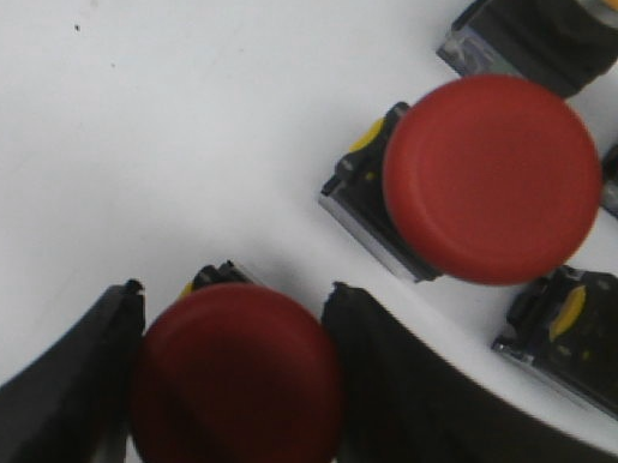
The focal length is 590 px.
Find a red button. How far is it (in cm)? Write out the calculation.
Location: (493, 175)
Edges: (492, 76), (492, 282)
Apparent size = 282 - 76 = 206 px
Real size: about 3.7 cm
Depth = focal length * real size / apparent size = 590 * 3.7 / 206 = 10.6 cm
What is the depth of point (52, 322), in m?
0.178
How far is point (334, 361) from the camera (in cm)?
9.9
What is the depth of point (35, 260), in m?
0.180
